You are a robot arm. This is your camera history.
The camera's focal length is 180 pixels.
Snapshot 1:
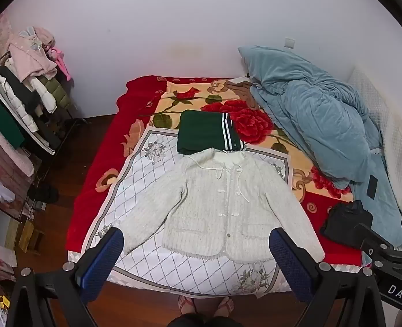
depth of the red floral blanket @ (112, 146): 0.938 m
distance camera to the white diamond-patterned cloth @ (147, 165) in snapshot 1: 0.876 m
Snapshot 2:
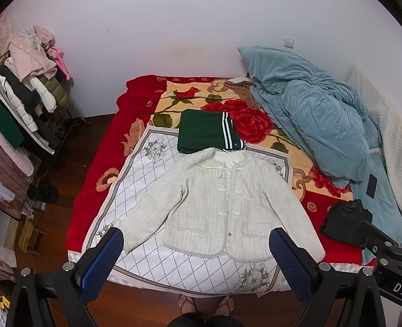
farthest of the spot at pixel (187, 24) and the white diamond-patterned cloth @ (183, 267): the spot at pixel (187, 24)
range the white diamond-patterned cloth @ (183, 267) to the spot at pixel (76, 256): 0.511 m
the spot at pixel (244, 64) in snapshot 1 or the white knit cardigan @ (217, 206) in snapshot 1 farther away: the spot at pixel (244, 64) in snapshot 1
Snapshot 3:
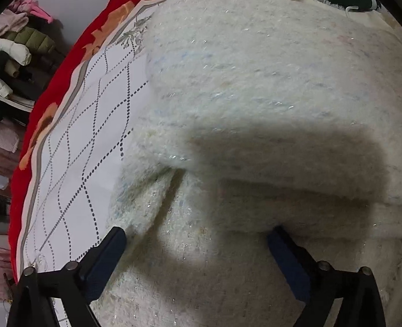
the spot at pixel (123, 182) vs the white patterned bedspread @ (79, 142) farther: the white patterned bedspread @ (79, 142)
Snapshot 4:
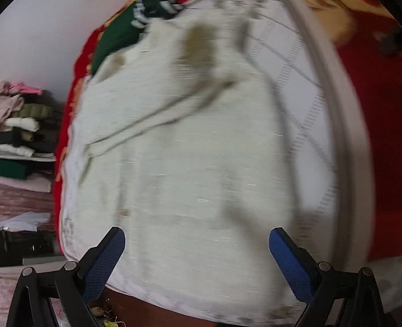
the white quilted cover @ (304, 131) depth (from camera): 0.163 m
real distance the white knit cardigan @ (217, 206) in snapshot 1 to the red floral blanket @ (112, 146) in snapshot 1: 0.681 m
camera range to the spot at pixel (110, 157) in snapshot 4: 0.353 m
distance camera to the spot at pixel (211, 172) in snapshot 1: 0.798 m
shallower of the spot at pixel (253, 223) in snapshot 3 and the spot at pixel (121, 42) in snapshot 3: the spot at pixel (253, 223) in snapshot 3
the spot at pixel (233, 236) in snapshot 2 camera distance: 0.625 m
